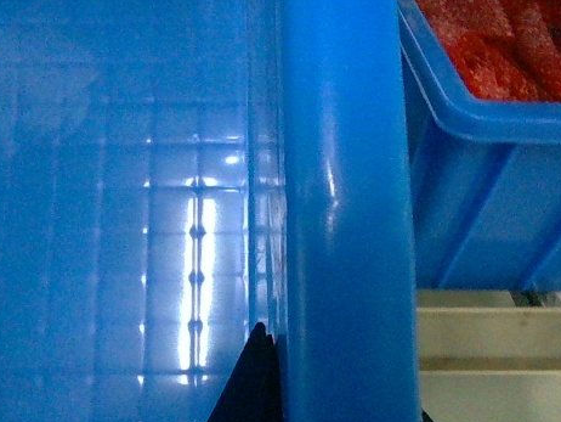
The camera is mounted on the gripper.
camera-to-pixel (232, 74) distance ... 23.8 centimeters
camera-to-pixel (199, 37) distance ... 24.2 centimeters
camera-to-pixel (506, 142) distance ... 25.1 centimeters
